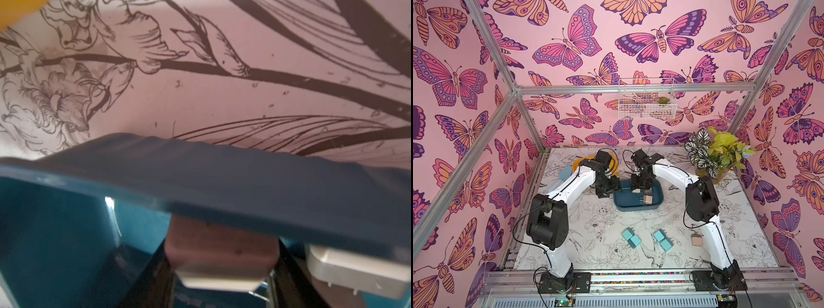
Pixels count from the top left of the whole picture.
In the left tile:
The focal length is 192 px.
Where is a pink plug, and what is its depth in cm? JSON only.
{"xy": [221, 250], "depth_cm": 6.5}
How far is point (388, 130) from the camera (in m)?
0.09
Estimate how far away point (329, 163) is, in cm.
9.9
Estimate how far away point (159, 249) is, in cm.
8.0
